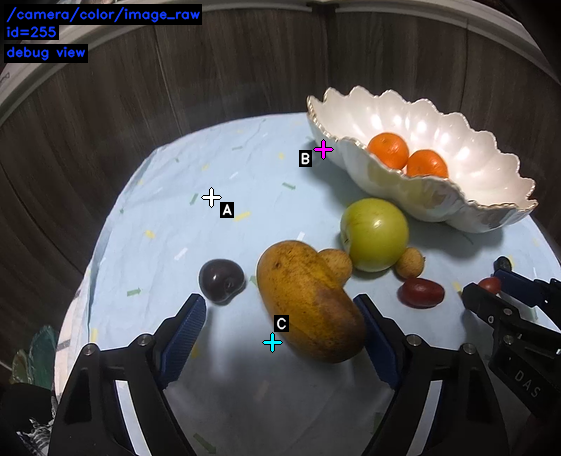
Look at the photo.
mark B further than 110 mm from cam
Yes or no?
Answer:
Yes.
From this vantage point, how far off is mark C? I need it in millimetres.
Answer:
116
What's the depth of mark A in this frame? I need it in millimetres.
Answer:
210
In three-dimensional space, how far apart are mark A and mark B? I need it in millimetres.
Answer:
120
